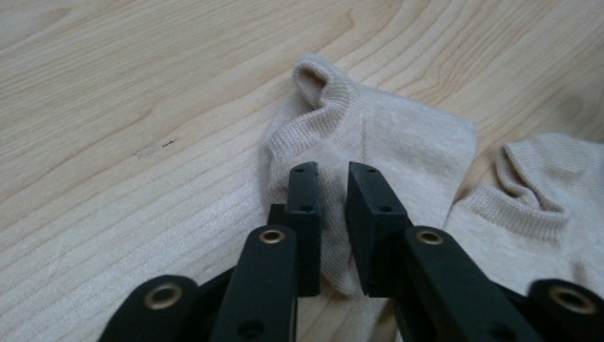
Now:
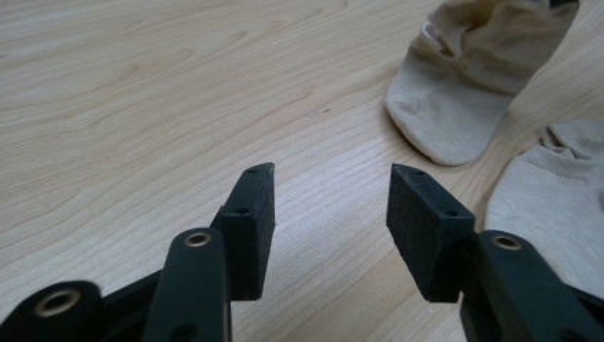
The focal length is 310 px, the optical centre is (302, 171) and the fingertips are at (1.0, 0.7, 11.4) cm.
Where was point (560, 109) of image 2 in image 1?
[521, 110]
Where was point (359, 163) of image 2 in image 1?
[207, 239]
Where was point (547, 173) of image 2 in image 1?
[500, 231]
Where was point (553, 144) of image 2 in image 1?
[511, 177]
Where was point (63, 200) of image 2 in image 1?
out of view
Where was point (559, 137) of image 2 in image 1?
[518, 168]
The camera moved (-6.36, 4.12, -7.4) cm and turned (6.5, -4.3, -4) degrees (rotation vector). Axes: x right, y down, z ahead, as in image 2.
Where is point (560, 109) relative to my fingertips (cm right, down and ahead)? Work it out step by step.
Match in image 1: (521, 110)
Lens distortion: small
With the camera's turn undone = (521, 110) rotated by (-6.5, 4.3, 4) degrees = (557, 160)
Disparity in y = 160 - 109 = 51 px
Pixels from centre = 160 - 171 = -11 px
Depth = (focal length * move down - pixels from centre * move ahead) / disparity = (310 * 4.12 - (-11) * (-7.4)) / 51 = (1277.2 - 81.4) / 51 = 1195.8 / 51 = 23.4 cm
Right of the camera: about 19.7 cm
Down from the camera: about -4.8 cm
Offset = (right, down, depth) - fingertips = (19.7, -4.8, 23.4) - (1.0, 0.7, 11.4) = (18.7, -5.5, 12.0) cm
Between the fingers? no
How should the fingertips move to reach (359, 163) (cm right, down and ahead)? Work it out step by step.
Match in image 1: (207, 239)
Lens distortion: small
With the camera's turn undone = (207, 239) rotated by (-6.5, 4.3, 4) degrees = (224, 269)
Disparity in x = 224 - 359 = -135 px
Pixels from centre = 224 - 302 = -78 px
Depth = (focal length * move right - pixels from centre * move ahead) / disparity = (310 * (-6.36) - (-78) * (-7.4)) / (-135) = (-1971.6 - 577.2) / (-135) = -2548.8 / (-135) = 18.9 cm
Right of the camera = (x - centre x) * depth / focal length = (359 - 302) * 18.9 / 310 = 3.5 cm
Down from the camera = (y - centre y) * depth / focal length = (163 - 171) * 18.9 / 310 = -0.5 cm
Offset = (right, down, depth) - fingertips = (3.5, -0.5, 18.9) - (1.0, 0.7, 11.4) = (2.5, -1.2, 7.5) cm
Between the fingers? no
